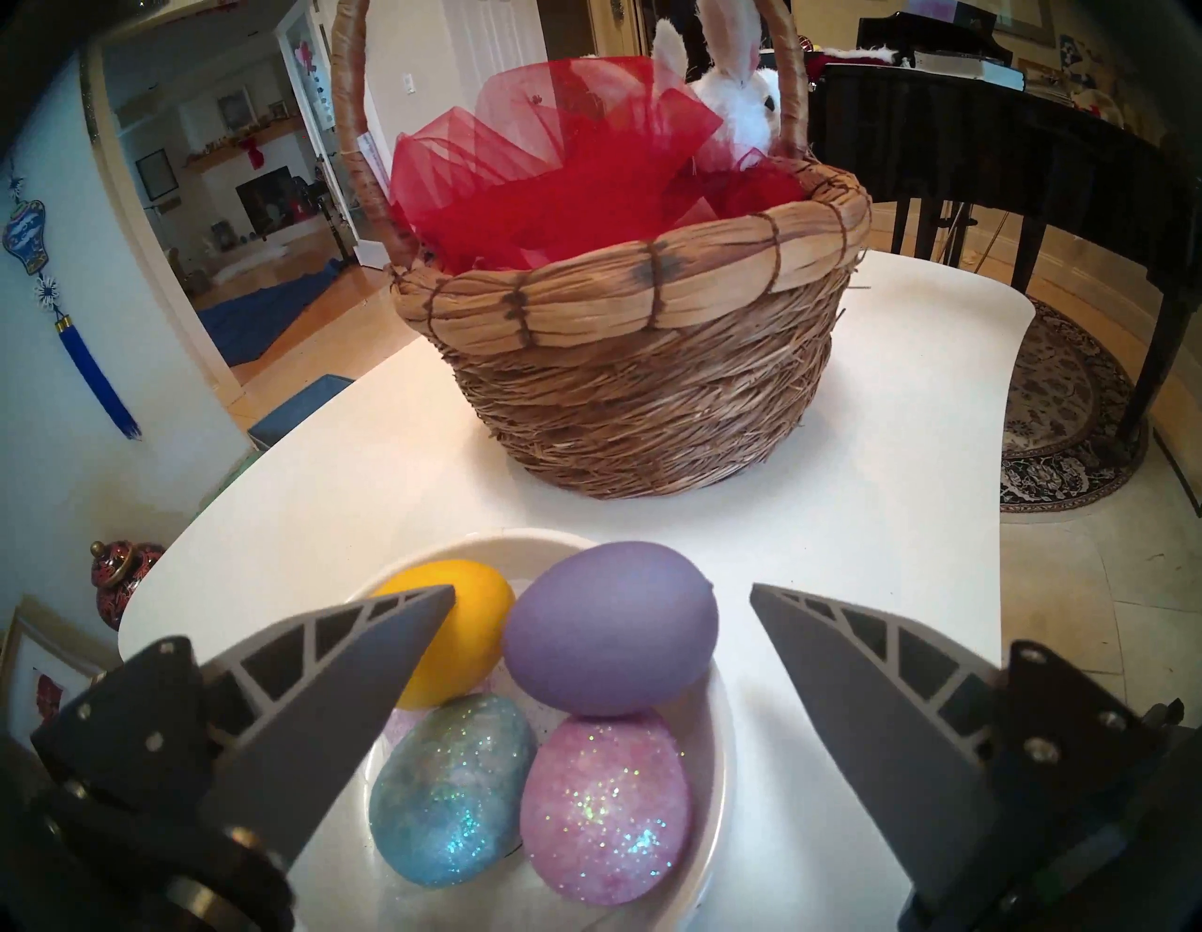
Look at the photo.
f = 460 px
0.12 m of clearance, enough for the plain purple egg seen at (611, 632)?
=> Yes.
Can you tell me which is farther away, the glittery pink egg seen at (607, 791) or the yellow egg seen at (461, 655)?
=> The yellow egg.
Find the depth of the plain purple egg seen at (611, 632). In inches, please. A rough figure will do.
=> 4 in.
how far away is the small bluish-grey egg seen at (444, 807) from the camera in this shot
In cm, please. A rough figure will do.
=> 10 cm.
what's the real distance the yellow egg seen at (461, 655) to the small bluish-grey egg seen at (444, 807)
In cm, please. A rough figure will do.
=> 4 cm.
